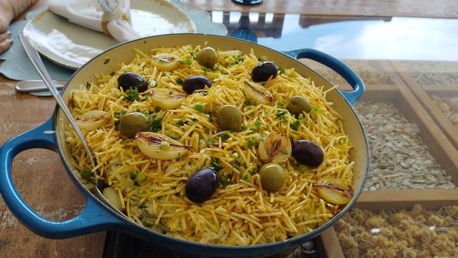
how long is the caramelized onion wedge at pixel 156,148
About 1.8 in.
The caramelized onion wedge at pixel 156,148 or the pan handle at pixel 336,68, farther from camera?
The pan handle.
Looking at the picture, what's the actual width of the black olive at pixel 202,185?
About 0.9 in.
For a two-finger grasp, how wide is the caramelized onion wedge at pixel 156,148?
About 0.8 in.
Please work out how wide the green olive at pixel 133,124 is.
About 0.8 in.
